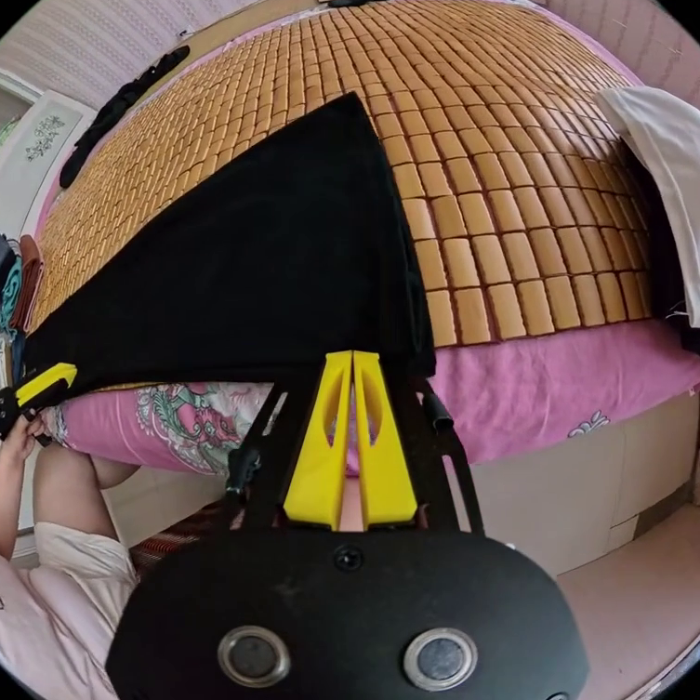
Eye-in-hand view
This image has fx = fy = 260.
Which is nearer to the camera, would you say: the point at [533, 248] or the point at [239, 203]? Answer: the point at [533, 248]
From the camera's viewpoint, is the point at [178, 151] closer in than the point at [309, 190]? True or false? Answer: false
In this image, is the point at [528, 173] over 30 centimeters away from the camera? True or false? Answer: false
